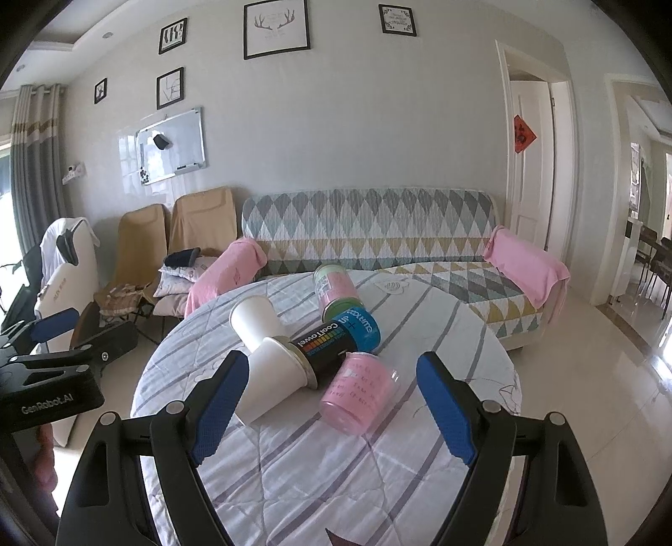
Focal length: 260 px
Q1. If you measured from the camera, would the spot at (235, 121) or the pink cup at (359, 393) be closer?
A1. Going with the pink cup at (359, 393).

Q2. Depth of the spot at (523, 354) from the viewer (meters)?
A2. Roughly 1.158 m from the viewpoint.

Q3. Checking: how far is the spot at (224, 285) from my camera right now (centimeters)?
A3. Approximately 97.9 cm.

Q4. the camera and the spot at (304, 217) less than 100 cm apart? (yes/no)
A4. No

